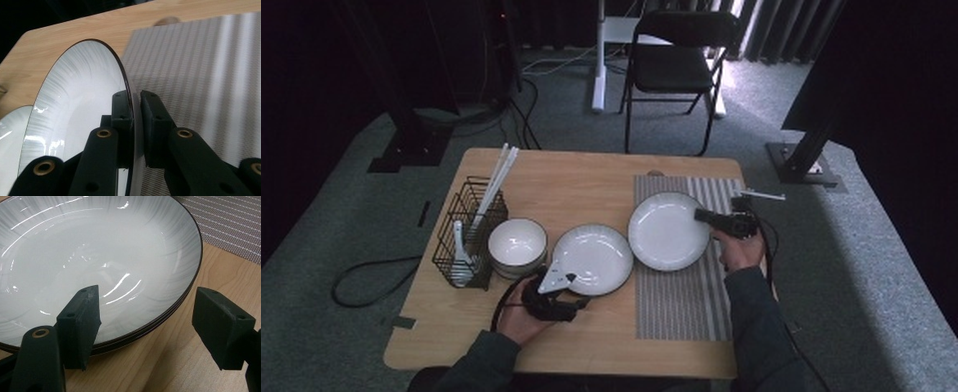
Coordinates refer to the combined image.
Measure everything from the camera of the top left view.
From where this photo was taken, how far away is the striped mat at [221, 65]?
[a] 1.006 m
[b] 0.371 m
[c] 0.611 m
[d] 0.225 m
[d] 0.225 m
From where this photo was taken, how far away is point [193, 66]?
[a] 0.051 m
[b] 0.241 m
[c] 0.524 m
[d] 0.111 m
[b] 0.241 m
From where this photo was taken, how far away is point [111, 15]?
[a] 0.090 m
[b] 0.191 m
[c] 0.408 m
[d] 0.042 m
[c] 0.408 m
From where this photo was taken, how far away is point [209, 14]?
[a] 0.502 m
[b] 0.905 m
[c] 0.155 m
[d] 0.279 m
[d] 0.279 m
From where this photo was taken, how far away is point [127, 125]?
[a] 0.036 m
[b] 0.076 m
[b] 0.076 m
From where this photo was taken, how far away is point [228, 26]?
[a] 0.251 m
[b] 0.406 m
[a] 0.251 m
